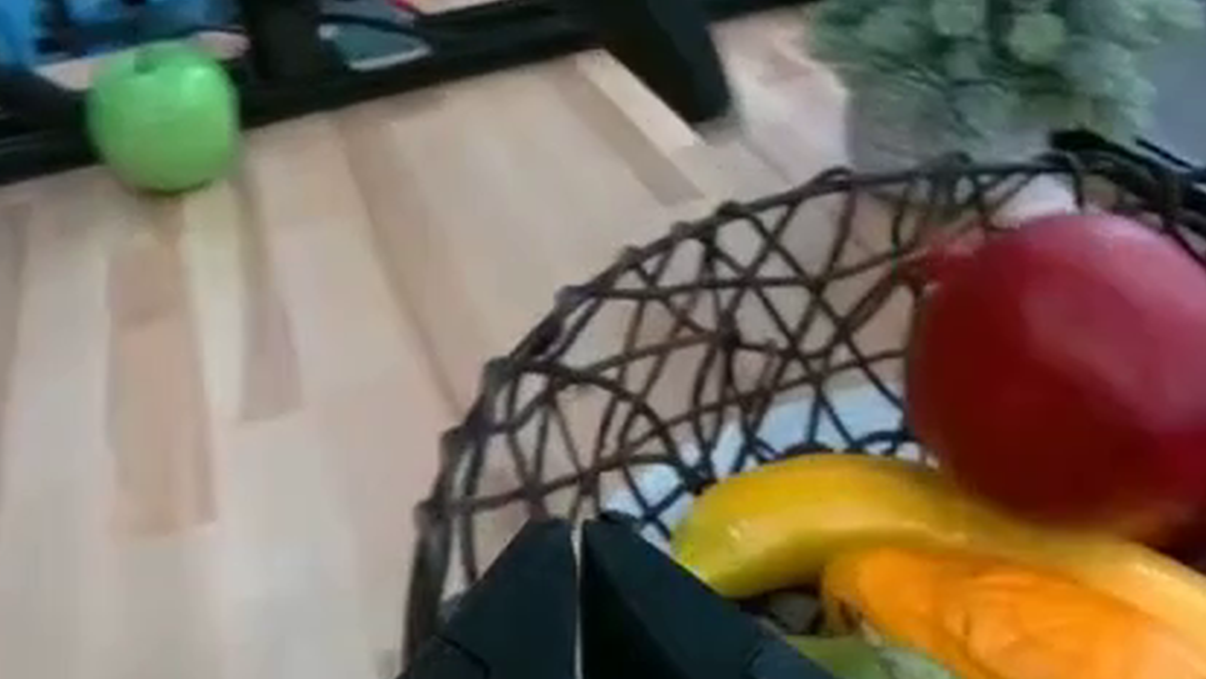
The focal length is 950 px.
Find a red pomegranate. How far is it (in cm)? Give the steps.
Pixel: (1079, 345)
Opposite edges: (1059, 524), (1105, 215)
Apparent size = sqrt((1105 - 1059)^2 + (524 - 215)^2) = 312 px
True size ≈ 7.8 cm
Depth = focal length * true size / apparent size = 950 * 7.8 / 312 = 23.8 cm
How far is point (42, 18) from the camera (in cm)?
261.6
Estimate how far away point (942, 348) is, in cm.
24.3
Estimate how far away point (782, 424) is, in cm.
36.2
